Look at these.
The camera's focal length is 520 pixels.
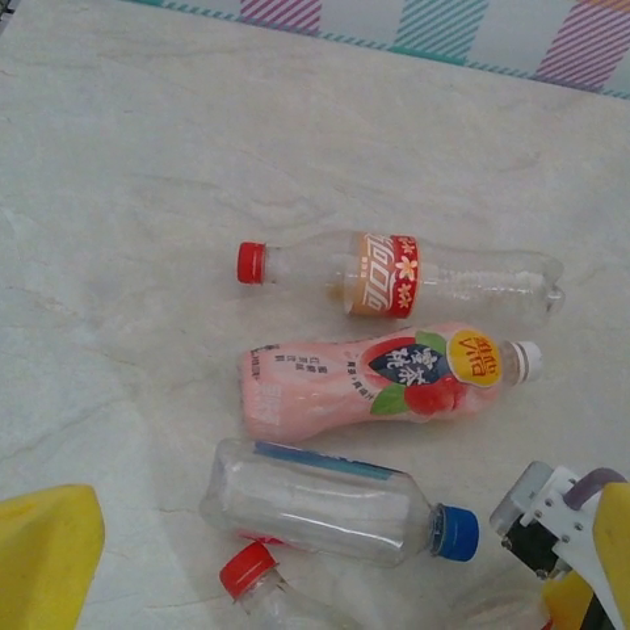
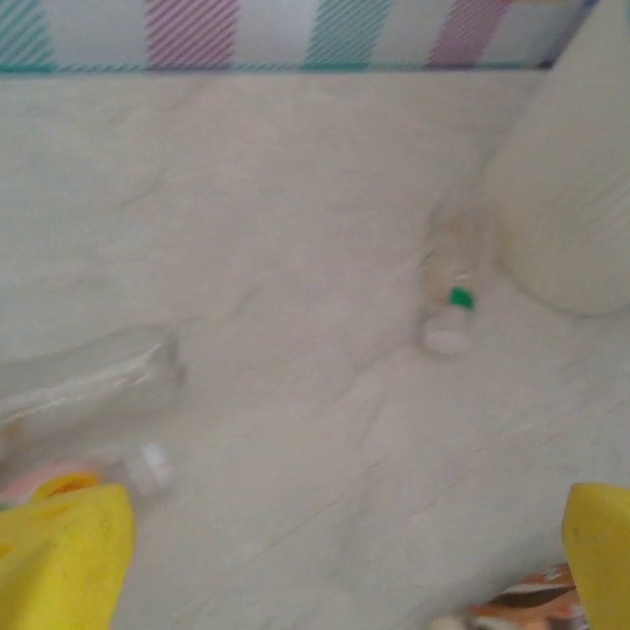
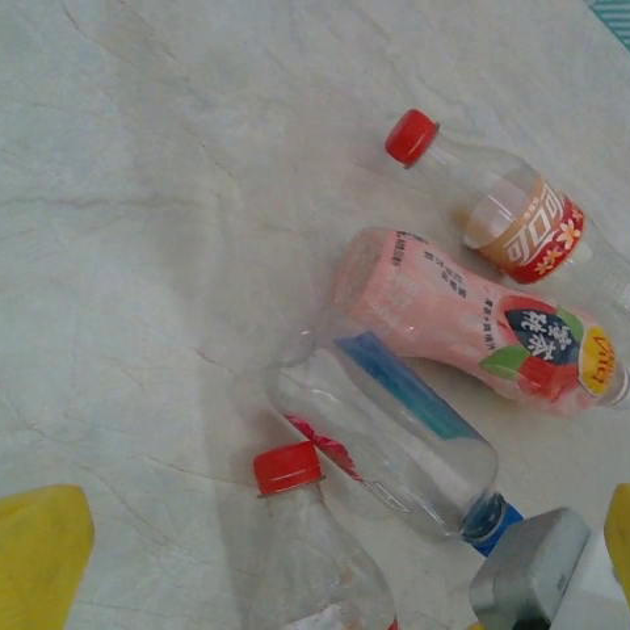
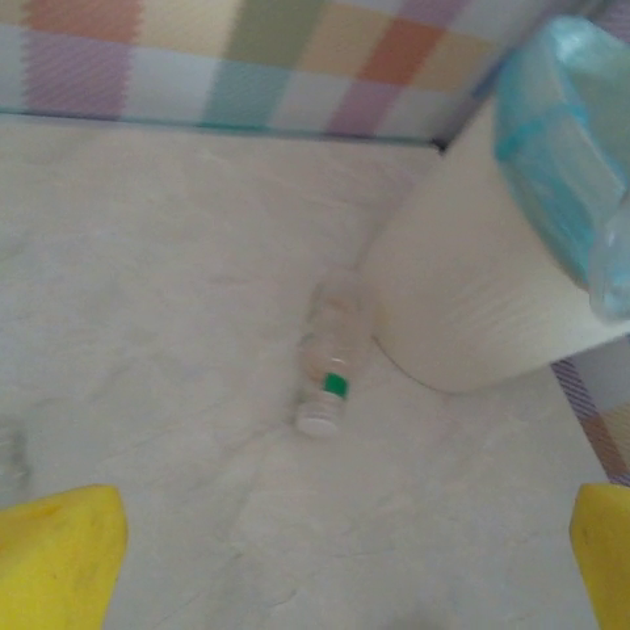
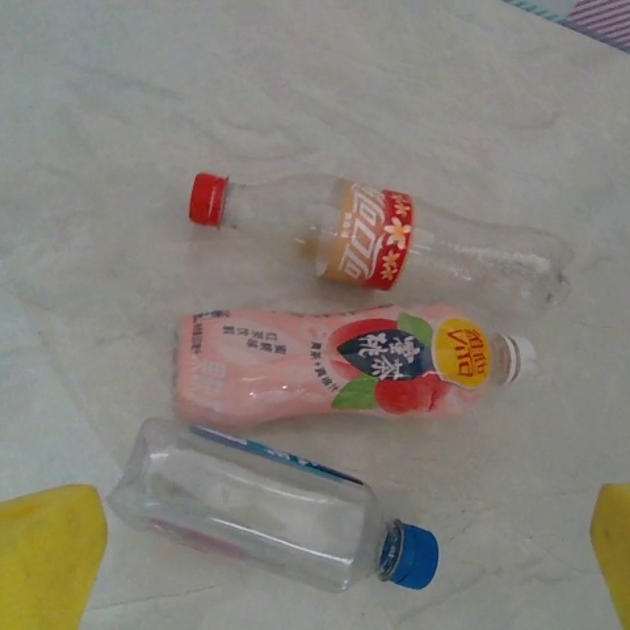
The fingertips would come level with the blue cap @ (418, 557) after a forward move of eleven centimetres.
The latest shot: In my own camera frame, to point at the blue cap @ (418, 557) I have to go down.
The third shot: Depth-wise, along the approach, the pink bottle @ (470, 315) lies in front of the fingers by seventeen centimetres.
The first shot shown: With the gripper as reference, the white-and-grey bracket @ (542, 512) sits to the right.
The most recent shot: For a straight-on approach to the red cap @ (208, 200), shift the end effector eight centimetres left and zero centimetres up.
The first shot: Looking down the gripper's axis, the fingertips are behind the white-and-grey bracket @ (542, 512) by ten centimetres.
